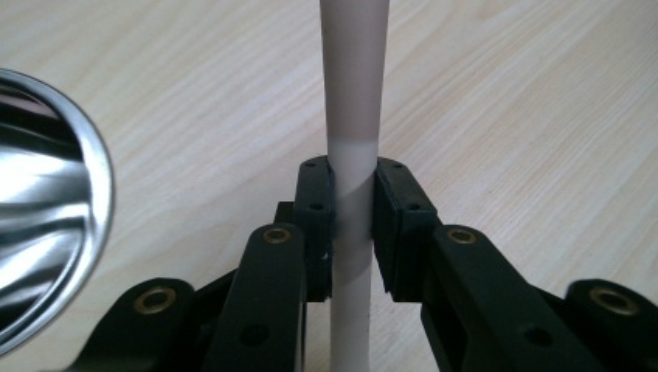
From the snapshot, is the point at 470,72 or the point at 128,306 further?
the point at 470,72

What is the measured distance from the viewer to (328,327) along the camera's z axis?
164 mm

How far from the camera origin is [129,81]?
0.587ft

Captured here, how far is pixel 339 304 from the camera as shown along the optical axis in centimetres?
10.2

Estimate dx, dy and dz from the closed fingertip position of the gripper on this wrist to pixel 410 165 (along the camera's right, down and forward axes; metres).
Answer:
(0.036, -0.018, 0.075)

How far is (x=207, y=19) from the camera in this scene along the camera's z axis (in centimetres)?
19.3

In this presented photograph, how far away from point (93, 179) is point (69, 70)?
2.50 inches

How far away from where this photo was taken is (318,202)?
8.3 centimetres

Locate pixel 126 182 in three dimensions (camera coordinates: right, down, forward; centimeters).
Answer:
(-10.1, -0.2, 16.7)

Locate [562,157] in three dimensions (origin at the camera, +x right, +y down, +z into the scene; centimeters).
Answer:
(14.1, -1.7, 20.0)

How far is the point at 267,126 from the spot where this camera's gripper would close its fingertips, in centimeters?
9.1

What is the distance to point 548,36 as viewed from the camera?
8.67 inches

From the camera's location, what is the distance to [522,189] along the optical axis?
192 mm

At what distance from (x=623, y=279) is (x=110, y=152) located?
11.19 inches

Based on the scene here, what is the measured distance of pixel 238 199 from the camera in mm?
172

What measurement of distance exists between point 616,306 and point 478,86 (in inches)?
6.80

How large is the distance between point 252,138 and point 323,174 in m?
0.095

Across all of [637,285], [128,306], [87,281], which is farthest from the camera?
[637,285]

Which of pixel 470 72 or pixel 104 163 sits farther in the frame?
pixel 470 72

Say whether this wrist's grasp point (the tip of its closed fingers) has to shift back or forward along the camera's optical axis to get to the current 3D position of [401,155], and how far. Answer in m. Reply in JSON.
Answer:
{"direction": "forward", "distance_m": 0.075}

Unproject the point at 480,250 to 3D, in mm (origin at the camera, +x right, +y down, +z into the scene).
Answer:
(32, 14, 70)

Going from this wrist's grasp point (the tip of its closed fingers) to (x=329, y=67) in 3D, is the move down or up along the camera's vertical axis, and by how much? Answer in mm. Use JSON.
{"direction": "up", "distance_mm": 34}

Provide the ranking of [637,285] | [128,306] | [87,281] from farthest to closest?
[637,285], [87,281], [128,306]

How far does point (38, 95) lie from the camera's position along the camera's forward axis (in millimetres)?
168

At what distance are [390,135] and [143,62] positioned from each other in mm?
142

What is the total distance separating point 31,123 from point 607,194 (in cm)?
31.6
